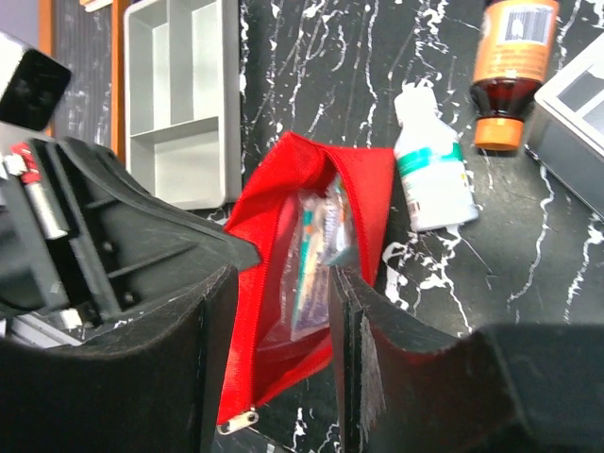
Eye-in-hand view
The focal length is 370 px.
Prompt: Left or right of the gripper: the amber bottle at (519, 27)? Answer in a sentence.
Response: To reach the amber bottle at (519, 27), the hand has to go right.

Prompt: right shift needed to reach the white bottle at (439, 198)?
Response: Yep.

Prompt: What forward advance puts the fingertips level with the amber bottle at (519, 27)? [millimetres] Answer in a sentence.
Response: The forward distance from the fingertips along the approach axis to the amber bottle at (519, 27) is 154 millimetres.

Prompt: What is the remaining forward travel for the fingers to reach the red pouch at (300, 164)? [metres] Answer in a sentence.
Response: The fingertips would draw level with the red pouch at (300, 164) after a forward move of 0.070 metres.

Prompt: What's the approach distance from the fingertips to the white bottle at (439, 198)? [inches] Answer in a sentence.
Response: Ignoring sideways offset, the white bottle at (439, 198) is ahead of the fingertips along the gripper's pointing direction by 3.5 inches.

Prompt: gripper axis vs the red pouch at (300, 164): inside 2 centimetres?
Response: Yep.

